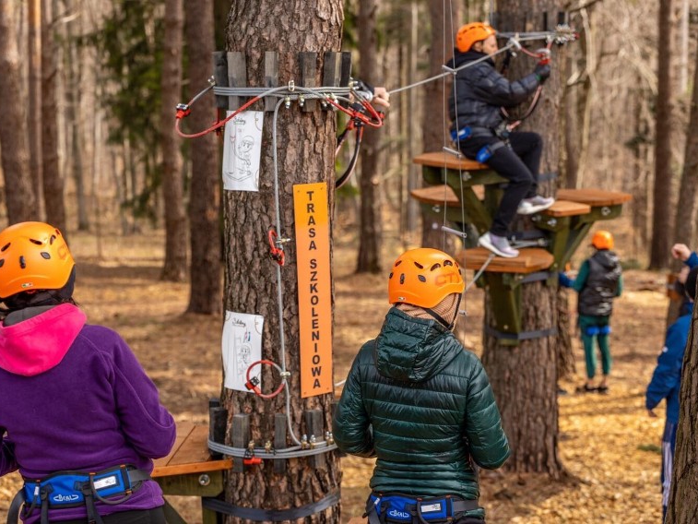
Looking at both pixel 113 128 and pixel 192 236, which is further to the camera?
pixel 113 128

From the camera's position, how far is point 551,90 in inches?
551

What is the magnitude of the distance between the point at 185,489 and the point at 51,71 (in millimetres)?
24344

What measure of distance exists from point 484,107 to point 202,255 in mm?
13851

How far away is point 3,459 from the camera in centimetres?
649

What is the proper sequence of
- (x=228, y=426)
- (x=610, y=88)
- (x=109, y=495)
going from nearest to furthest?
(x=109, y=495) → (x=228, y=426) → (x=610, y=88)

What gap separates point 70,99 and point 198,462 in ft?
202

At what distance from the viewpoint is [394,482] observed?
6.78 metres

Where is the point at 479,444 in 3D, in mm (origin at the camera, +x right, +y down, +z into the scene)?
(503, 705, 6625)

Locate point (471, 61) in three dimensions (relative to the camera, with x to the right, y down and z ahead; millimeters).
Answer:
(866, -1416, 12077)

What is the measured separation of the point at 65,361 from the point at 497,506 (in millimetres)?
7931

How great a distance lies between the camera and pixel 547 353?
14342mm

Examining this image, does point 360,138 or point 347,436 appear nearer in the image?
point 347,436

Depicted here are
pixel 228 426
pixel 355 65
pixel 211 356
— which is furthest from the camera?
pixel 355 65

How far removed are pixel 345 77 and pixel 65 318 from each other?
2629 millimetres

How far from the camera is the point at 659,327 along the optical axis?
93.9 feet

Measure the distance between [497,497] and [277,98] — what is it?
6.64 meters

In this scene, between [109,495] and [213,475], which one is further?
[213,475]

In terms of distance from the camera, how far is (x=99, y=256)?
41.4 meters

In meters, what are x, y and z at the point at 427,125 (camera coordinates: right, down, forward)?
(1.08, -1.87, 23.56)

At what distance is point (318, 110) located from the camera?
817 cm

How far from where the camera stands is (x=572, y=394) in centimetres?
2090

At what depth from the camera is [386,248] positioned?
4862 centimetres
